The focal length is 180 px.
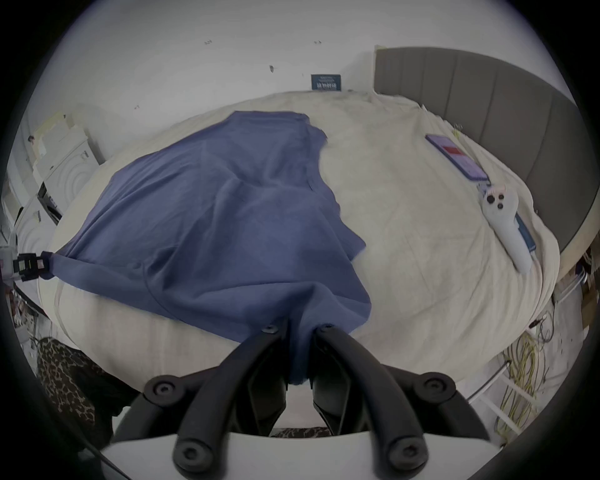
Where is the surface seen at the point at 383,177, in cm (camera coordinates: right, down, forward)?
(11.4, -8.6, 21.8)

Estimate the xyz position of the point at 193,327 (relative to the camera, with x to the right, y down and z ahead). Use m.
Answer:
(-0.096, 0.078, 0.128)

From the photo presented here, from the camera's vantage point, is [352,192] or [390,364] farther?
[352,192]

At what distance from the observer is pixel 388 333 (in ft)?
0.382

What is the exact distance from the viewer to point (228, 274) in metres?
0.145

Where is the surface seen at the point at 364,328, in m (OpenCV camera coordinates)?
(0.050, 0.069, 0.121)

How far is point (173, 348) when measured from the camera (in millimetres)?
115

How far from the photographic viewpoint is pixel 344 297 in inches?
5.06

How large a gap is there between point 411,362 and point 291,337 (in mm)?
101

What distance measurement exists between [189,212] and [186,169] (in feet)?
0.434

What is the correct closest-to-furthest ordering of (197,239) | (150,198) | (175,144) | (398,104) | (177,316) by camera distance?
(177,316) < (197,239) < (150,198) < (175,144) < (398,104)

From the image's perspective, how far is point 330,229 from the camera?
0.510 feet

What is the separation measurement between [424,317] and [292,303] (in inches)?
4.42

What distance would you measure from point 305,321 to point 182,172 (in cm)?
31.5

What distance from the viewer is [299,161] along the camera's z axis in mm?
240

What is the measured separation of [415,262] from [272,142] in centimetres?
28.2

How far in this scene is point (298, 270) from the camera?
14.0cm

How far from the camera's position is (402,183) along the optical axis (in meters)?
0.210

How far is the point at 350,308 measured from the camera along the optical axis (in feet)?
0.401

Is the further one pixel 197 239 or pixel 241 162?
pixel 241 162

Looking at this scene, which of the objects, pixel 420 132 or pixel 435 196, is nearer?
pixel 435 196

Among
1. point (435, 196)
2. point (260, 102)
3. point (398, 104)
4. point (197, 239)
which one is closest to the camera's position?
point (197, 239)

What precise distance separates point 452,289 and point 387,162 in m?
0.204
